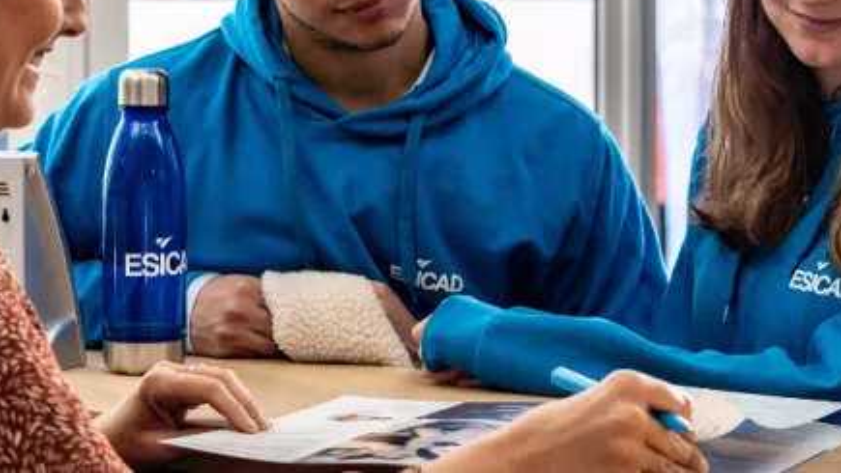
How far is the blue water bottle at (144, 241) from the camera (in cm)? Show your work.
Opposite edges: (143, 69), (143, 374)
True span ≈ 34.4 cm
Span in pixels = 374 - 69 = 305 px
Focal length ≈ 1630 px
Distance = focal length × true span / span in pixels = 1630 × 34.4 / 305 = 183.8 cm
